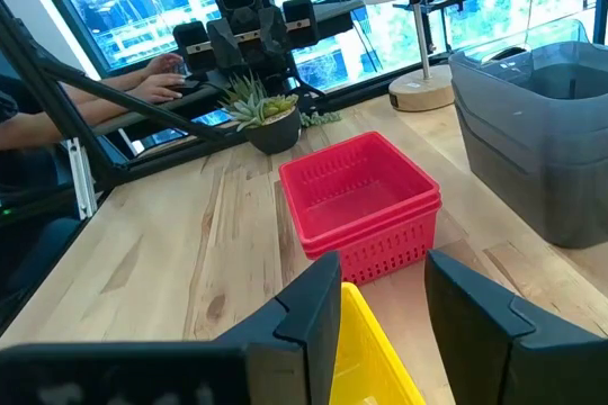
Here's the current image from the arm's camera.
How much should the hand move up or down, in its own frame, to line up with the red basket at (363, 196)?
0.082 meters down.

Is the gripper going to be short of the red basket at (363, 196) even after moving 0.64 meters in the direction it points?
Nope.

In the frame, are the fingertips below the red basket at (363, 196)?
Yep.

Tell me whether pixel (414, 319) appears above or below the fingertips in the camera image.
Below.

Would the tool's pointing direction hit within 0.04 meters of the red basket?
Nope.

